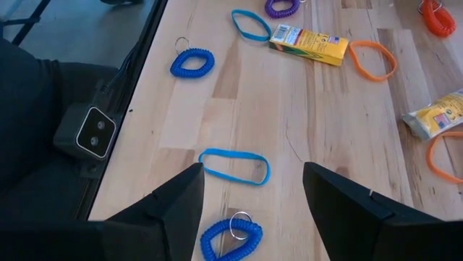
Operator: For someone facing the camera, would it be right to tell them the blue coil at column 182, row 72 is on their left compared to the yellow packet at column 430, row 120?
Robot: no
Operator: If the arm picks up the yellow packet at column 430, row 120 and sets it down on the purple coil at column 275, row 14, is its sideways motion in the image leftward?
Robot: yes
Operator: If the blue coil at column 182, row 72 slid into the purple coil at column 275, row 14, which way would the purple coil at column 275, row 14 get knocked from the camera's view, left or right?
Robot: right
